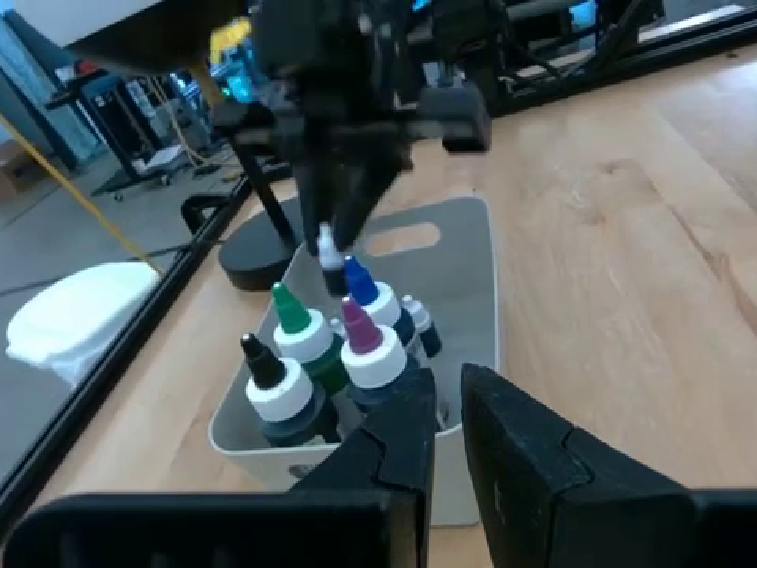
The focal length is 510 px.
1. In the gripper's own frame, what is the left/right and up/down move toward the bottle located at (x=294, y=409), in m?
left: 0.056 and down: 0.074
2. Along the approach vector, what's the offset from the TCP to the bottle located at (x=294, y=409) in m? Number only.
0.101
